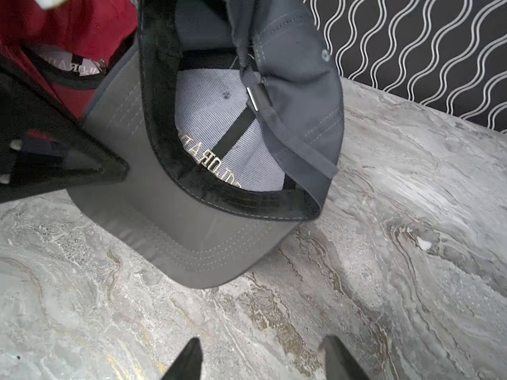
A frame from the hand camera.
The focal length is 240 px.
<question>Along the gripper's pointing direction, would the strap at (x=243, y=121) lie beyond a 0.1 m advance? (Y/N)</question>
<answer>Y</answer>
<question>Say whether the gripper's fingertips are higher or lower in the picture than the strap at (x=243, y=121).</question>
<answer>lower</answer>
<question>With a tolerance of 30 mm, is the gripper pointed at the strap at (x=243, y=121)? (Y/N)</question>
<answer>N</answer>
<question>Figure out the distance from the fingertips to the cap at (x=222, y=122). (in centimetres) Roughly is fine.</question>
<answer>21 cm</answer>
